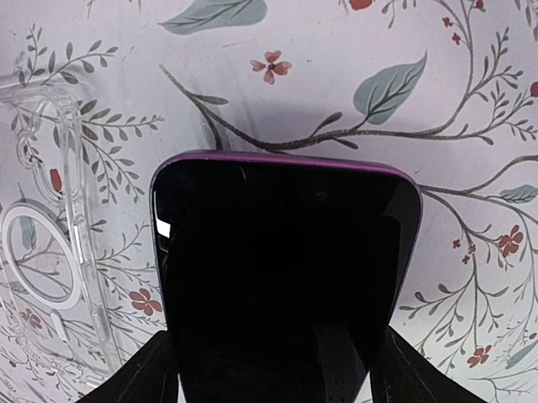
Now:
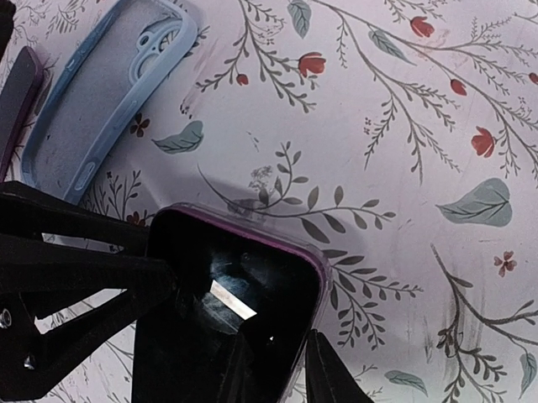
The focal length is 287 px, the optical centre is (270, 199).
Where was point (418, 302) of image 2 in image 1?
[162, 134]
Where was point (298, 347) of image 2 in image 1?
moved
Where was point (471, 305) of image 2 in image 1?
[234, 126]
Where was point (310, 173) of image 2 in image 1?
[48, 41]
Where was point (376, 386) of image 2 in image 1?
hidden
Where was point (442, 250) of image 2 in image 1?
[174, 68]
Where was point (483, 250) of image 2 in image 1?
[231, 56]
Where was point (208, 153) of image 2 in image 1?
out of view
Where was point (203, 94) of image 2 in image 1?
out of view
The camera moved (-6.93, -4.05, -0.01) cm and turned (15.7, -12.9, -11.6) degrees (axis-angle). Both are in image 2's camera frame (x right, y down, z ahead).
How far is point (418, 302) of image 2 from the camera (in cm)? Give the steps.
Match in image 1: (162, 134)
Lens distortion: too large to triangulate
Estimated depth ≈ 9.6 cm
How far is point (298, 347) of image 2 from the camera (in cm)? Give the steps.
Match in image 1: it moved, so can't triangulate
Estimated depth ≈ 8.8 cm
